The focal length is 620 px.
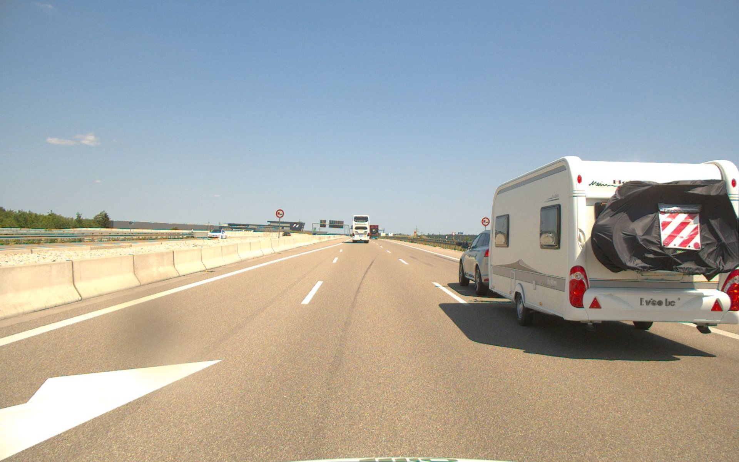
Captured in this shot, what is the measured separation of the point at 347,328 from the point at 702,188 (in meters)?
5.44

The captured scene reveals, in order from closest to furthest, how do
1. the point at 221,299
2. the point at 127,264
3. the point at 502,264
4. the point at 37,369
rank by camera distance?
1. the point at 37,369
2. the point at 502,264
3. the point at 221,299
4. the point at 127,264

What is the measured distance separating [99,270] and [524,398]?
11.4 metres

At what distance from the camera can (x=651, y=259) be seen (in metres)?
6.59

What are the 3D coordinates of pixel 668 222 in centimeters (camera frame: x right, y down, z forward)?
(308, -4, 654)

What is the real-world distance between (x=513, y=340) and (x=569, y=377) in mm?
2274

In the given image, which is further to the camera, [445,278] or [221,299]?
[445,278]

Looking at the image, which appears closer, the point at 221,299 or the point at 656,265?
the point at 656,265

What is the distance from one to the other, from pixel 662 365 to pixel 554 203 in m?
2.56

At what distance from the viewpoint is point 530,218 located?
10297 millimetres

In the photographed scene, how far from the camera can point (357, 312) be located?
11901mm

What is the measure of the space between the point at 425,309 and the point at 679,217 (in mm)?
6527

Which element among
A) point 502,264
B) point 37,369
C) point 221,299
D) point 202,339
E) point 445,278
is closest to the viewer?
point 37,369

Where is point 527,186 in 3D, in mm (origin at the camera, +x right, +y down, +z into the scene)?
(2575, -661, 10555)

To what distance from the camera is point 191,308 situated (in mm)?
12002

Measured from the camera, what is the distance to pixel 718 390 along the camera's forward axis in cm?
633

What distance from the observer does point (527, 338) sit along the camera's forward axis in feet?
30.3

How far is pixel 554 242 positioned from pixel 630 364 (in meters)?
2.04

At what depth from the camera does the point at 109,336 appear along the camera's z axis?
874cm

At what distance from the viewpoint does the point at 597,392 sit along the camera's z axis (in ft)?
22.0

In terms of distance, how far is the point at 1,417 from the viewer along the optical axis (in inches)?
196

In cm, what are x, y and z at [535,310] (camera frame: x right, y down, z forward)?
(256, 126, 991)

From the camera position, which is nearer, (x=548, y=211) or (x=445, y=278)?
(x=548, y=211)
